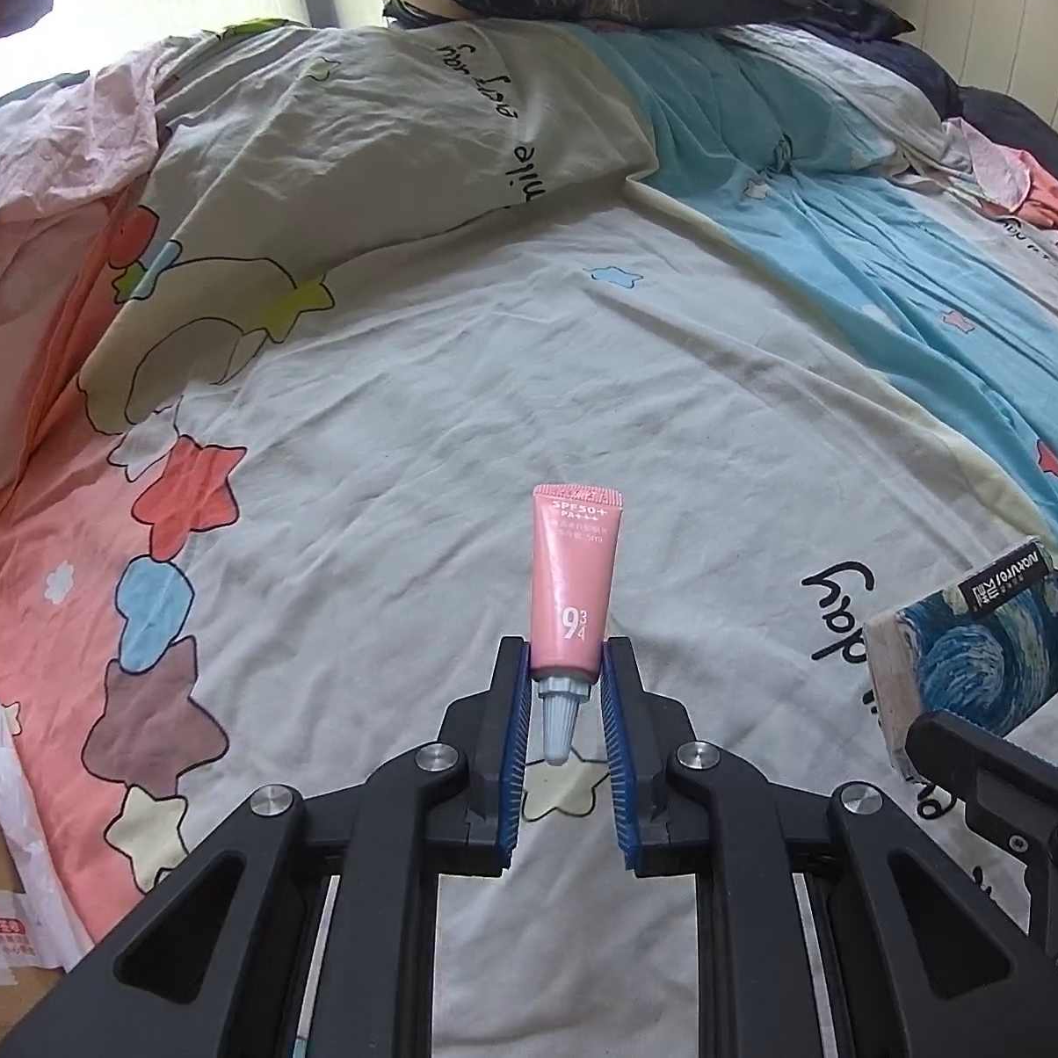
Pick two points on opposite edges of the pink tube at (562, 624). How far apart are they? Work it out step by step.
True span ≈ 1.7 cm
Edges: (530, 624), (605, 625)
Apparent span = √((605 − 530)² + (625 − 624)²) = 75 px
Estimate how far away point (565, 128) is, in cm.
32.4
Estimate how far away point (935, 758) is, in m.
0.088
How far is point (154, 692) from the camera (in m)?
0.185
